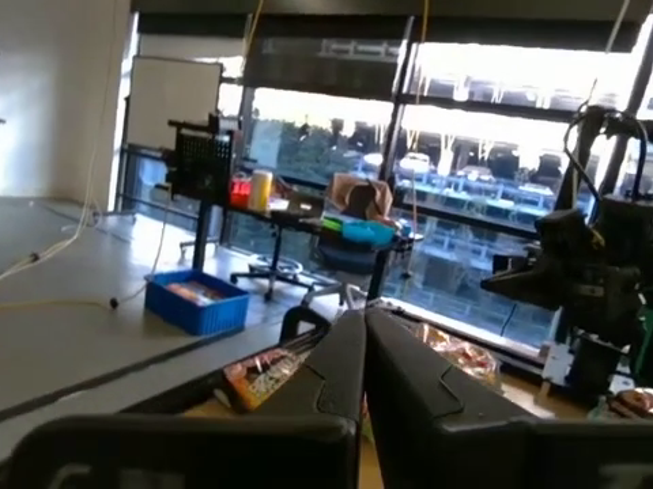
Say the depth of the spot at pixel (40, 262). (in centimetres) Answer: 312.6 centimetres.
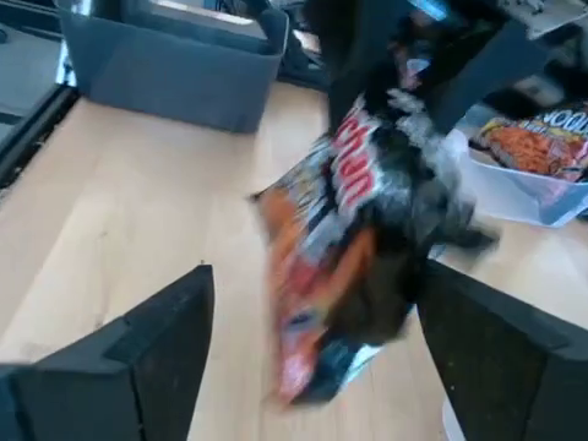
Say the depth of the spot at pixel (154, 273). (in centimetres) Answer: 25.2 centimetres.
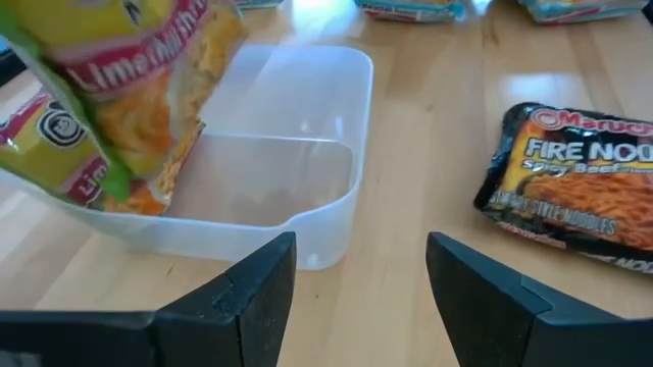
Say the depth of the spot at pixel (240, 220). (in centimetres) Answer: 24.3 centimetres.
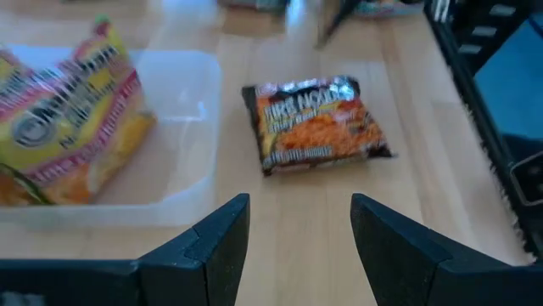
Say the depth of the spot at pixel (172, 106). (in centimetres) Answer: 31.4 centimetres.
